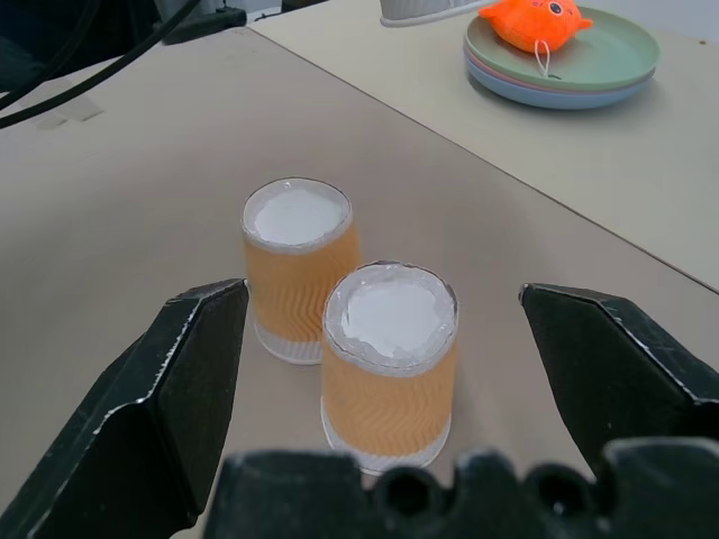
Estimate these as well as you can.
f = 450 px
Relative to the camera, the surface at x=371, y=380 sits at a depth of 15.9 centimetres.
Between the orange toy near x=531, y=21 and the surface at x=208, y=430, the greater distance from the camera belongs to the orange toy near x=531, y=21.
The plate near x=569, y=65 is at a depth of 45.7 centimetres.
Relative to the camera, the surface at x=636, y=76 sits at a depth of 39.9 centimetres.
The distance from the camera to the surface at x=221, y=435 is 7.9 centimetres.
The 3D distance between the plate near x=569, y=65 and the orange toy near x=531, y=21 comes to 5.9 centimetres.
